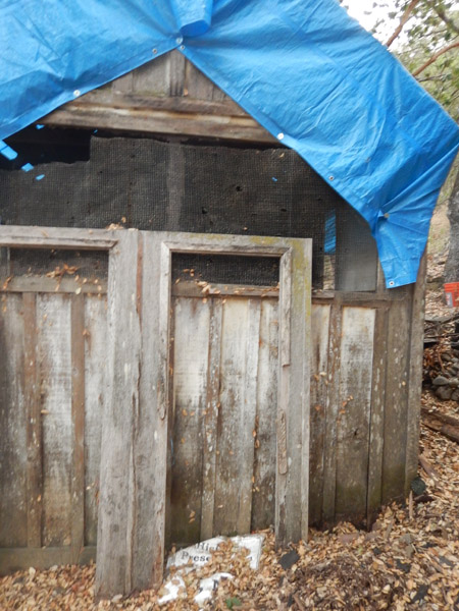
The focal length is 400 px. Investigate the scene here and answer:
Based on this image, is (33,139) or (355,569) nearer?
(355,569)

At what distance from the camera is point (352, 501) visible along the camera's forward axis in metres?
2.80

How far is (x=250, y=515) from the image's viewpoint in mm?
2682

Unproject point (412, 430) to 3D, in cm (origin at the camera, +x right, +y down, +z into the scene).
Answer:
(128, 87, 281)

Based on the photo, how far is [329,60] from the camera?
2.46 metres

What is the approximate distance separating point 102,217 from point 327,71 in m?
1.65

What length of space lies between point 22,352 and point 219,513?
164cm

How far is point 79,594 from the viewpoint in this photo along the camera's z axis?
238cm

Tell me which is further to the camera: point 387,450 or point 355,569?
point 387,450

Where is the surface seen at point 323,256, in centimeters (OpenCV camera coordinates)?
(63, -33, 270)

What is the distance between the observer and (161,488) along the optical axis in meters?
2.38

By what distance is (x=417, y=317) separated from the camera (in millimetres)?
2775

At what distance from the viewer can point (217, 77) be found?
2.44 m

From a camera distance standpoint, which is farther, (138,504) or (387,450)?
(387,450)

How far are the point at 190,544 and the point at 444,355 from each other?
3460 mm

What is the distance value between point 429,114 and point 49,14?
7.63ft

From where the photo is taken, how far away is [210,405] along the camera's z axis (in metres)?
2.60

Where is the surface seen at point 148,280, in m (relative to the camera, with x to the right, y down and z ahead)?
(-0.48, -0.15, 2.39)

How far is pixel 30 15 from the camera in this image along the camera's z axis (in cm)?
227

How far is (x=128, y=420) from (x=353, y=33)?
2718 mm

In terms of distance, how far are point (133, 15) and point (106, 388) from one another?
219 centimetres
